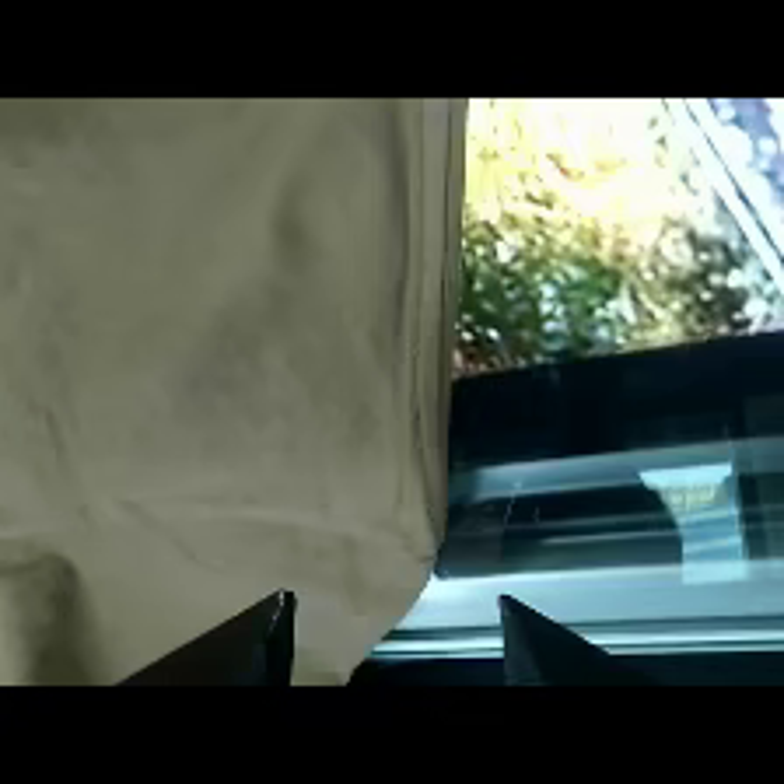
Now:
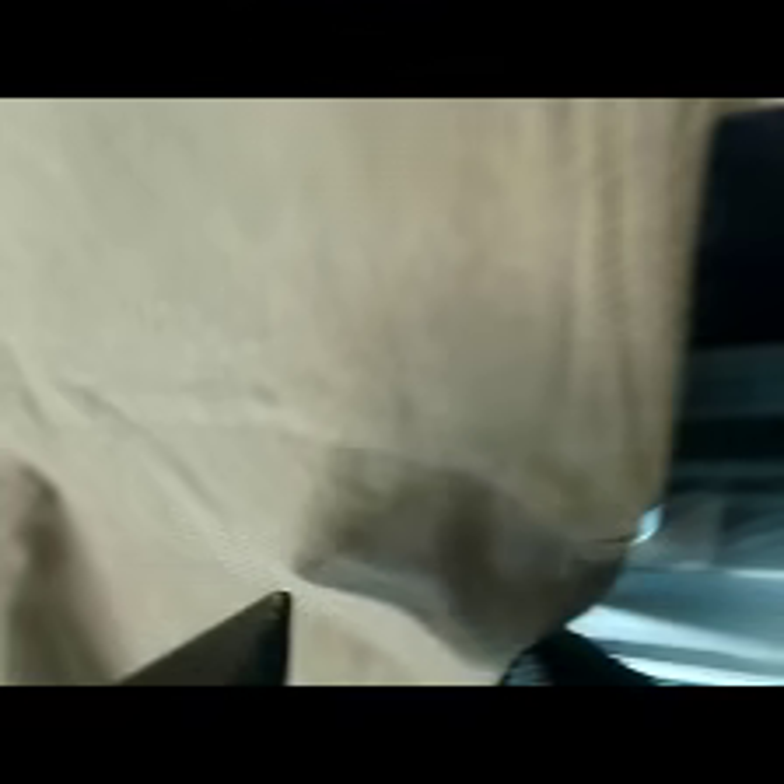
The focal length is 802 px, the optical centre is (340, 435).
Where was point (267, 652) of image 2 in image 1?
on the gripper
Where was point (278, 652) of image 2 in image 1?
on the gripper
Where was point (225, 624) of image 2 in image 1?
on the gripper
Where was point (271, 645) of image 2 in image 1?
on the gripper
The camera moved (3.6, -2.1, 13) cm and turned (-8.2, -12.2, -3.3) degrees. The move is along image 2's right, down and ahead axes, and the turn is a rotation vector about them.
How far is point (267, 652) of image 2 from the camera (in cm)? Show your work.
Same point in image 1: it moves with the camera, so can't triangulate
Estimated depth ~ 17.3 cm
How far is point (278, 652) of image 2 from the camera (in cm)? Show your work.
Same point in image 1: it moves with the camera, so can't triangulate
Estimated depth ~ 18.5 cm
